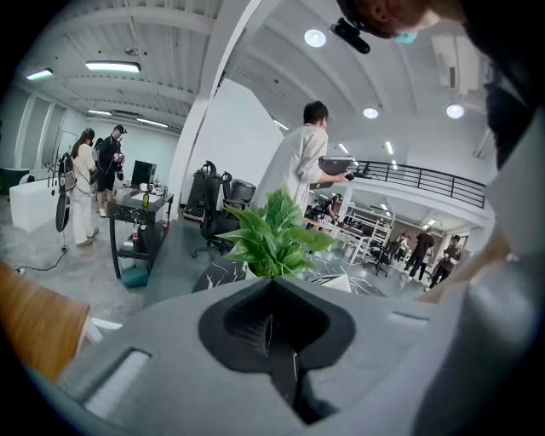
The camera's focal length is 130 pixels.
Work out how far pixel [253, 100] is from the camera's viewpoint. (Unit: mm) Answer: 2906mm.
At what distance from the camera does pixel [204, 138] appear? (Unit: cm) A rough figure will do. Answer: 261cm.
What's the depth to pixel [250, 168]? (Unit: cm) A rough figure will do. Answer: 349cm.
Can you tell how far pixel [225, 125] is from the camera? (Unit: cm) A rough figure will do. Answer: 276cm.
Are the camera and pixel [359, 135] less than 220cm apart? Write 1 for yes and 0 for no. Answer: 0
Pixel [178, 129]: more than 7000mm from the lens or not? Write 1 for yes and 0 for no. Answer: 0
